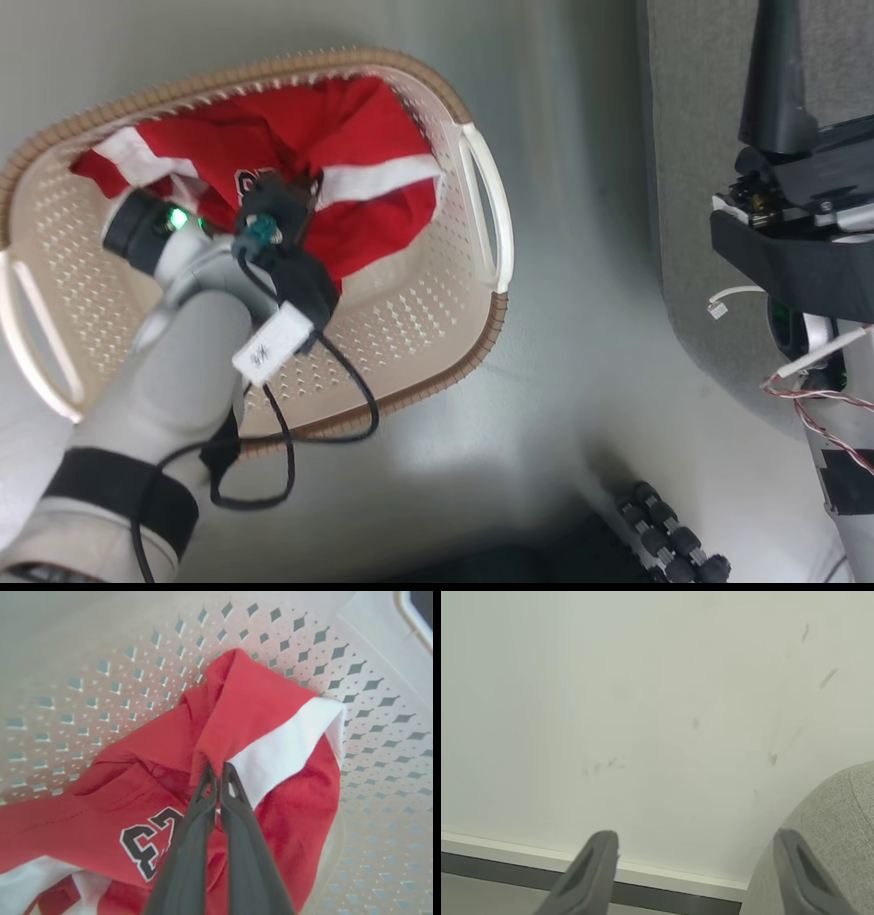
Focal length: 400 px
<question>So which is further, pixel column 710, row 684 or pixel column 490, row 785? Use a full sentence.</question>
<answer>In this photo, of pixel column 710, row 684 and pixel column 490, row 785, the more distant one is pixel column 490, row 785.</answer>
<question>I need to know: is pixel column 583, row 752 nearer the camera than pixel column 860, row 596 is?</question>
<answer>No.</answer>
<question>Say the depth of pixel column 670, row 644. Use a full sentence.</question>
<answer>Pixel column 670, row 644 is at a depth of 39.6 centimetres.</answer>
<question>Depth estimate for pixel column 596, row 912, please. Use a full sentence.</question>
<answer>Along the camera's viewing axis, pixel column 596, row 912 is 8.7 centimetres out.</answer>
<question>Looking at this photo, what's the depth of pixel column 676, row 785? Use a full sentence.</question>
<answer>From where the picture was taken, pixel column 676, row 785 is about 44.4 centimetres away.</answer>
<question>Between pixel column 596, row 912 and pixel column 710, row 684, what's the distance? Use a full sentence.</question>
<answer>The straight-line distance between pixel column 596, row 912 and pixel column 710, row 684 is 33.6 centimetres.</answer>
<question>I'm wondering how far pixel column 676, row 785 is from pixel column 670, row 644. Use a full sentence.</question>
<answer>The vector from pixel column 670, row 644 to pixel column 676, row 785 has a length of 14.4 centimetres.</answer>
